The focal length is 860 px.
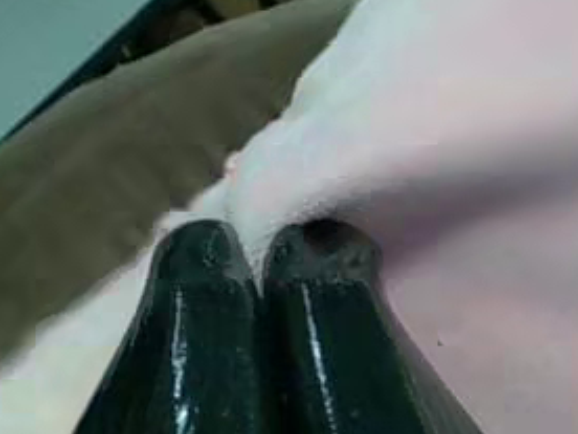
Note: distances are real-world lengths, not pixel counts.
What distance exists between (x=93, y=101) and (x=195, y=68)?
87 millimetres

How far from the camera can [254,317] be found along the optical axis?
0.076 m

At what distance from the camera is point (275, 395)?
0.070m

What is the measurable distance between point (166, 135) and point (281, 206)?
56.2 cm

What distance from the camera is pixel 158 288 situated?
7.8 cm

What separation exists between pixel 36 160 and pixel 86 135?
0.140 ft

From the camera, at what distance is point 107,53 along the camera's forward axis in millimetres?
826

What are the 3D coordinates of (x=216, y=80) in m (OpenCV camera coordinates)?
(-0.058, -0.109, 0.680)

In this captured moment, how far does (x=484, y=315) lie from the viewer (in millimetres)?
103

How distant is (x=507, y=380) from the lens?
0.101 metres

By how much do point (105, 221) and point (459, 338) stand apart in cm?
51.3

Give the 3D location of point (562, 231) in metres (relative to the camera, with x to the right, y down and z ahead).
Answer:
(0.032, 0.002, 0.107)

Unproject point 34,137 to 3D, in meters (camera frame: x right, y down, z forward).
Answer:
(-0.195, -0.061, 0.639)

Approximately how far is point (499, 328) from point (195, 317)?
45 mm

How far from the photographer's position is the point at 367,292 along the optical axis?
0.079 m

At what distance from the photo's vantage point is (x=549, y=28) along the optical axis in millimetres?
111

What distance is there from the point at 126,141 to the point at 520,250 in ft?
1.806

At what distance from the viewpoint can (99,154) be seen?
0.621 m
